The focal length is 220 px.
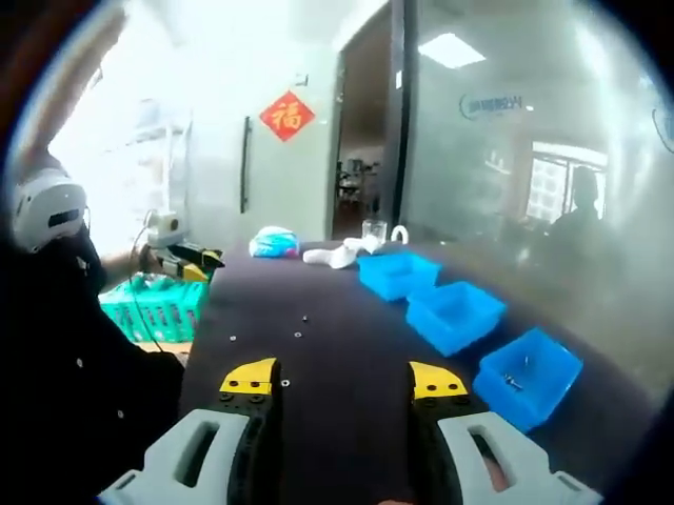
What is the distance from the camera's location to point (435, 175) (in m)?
0.722

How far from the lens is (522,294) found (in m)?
0.451

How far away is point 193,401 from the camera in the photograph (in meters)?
0.171

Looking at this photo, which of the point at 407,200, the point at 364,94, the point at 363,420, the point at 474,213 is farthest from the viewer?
the point at 364,94

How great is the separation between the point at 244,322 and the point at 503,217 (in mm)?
651

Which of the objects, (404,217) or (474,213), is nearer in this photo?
(474,213)

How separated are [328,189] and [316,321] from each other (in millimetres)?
1553

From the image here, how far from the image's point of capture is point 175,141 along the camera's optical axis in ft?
3.948

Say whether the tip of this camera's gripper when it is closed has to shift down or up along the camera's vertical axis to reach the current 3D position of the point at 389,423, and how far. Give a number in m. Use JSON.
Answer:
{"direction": "down", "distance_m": 0.118}

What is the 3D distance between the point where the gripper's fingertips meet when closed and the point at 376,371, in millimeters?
162

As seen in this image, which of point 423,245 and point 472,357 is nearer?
point 472,357

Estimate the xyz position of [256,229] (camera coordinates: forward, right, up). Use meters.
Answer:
(1.725, -0.759, 0.247)

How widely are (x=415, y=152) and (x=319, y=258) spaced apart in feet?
1.959

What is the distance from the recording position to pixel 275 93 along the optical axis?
1340mm

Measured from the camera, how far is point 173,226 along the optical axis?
326 millimetres

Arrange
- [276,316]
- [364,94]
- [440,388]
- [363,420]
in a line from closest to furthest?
[440,388], [363,420], [276,316], [364,94]

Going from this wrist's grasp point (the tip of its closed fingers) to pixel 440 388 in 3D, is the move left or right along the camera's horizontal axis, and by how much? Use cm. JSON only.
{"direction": "right", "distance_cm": 2.6}

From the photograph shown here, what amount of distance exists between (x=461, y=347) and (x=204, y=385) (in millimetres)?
363

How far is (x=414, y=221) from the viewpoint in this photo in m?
0.872

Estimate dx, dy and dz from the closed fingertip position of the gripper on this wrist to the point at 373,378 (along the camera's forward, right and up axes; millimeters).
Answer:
(122, 20, -93)

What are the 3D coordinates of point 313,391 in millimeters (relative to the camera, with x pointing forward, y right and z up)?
(224, -41, -153)

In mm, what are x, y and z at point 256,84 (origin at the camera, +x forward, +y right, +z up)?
(1267, -740, 1410)

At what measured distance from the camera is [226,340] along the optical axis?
0.282m

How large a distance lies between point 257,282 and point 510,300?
614 mm

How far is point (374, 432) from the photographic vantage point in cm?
17.6

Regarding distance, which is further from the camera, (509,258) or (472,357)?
(509,258)

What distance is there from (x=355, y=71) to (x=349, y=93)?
19.8cm
